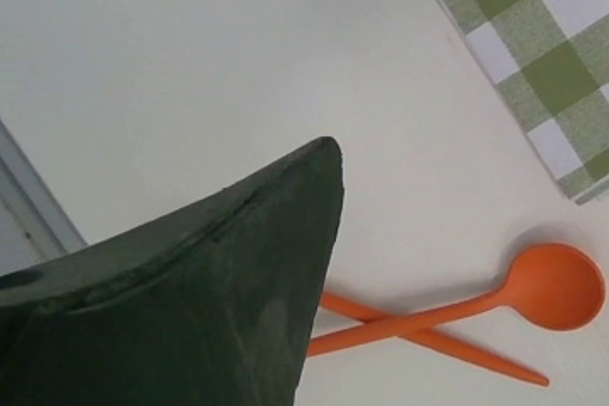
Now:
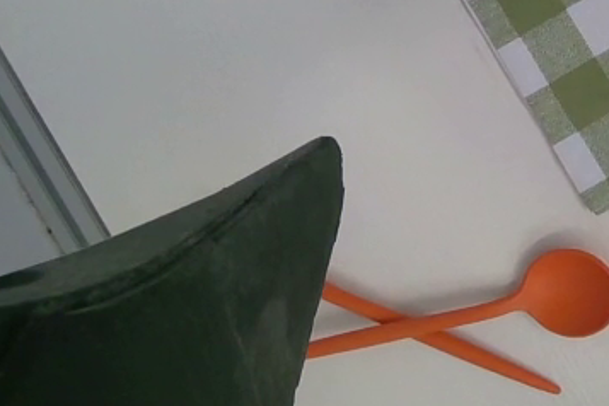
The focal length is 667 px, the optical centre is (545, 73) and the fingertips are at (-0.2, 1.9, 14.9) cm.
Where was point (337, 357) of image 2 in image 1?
[323, 358]
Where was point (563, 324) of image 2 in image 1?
[550, 318]
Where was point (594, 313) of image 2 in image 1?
[580, 305]
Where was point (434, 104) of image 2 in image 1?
[404, 96]
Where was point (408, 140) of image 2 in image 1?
[381, 134]
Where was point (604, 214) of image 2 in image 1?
[586, 204]
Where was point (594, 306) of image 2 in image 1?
[580, 298]
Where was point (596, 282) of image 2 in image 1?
[581, 274]
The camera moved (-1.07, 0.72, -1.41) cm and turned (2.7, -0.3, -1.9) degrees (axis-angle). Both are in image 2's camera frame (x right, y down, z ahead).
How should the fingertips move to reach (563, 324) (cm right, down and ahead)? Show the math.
Match in image 1: (550, 318)
Lens distortion: small
With the camera's turn undone = (550, 318) rotated by (-2.7, 0.3, 1.9) degrees = (545, 354)
Disparity in y = 354 − 324 = 30 px
Pixels from centre = 354 − 73 = 281 px
Depth = (focal length × move down − pixels from centre × move ahead) ÷ disparity = (667 × 0.72 − 281 × (-1.41)) ÷ 30 = (480.24 − (-396.21)) ÷ 30 = 876.45 ÷ 30 = 29.2 cm
Right of the camera = (x − centre x) × depth ÷ focal length = (563 − 545) × 29.2 ÷ 667 = 0.8 cm
Down from the camera = (y − centre y) × depth ÷ focal length = (324 − 73) × 29.2 ÷ 667 = 11.0 cm
Offset = (right, down, depth) − fingertips = (0.8, 11.0, 29.2) − (-0.2, 1.9, 14.9) = (1.0, 9.1, 14.3) cm
Between the fingers? no
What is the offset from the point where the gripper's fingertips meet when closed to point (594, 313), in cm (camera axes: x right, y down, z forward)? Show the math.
Match in image 1: (580, 305)
Lens distortion: small
With the camera's turn undone = (580, 305) rotated by (-2.7, 0.3, 1.9) degrees = (576, 342)
Disparity in y = 342 − 313 = 29 px
Pixels from centre = 342 − 73 = 269 px
Depth = (focal length × move down − pixels from centre × move ahead) ÷ disparity = (667 × 0.72 − 269 × (-1.41)) ÷ 29 = (480.24 − (-379.29)) ÷ 29 = 859.53 ÷ 29 = 29.6 cm
Right of the camera = (x − centre x) × depth ÷ focal length = (594 − 545) × 29.6 ÷ 667 = 2.2 cm
Down from the camera = (y − centre y) × depth ÷ focal length = (313 − 73) × 29.6 ÷ 667 = 10.7 cm
Offset = (right, down, depth) − fingertips = (2.2, 10.7, 29.6) − (-0.2, 1.9, 14.9) = (2.4, 8.8, 14.7) cm
Between the fingers? no
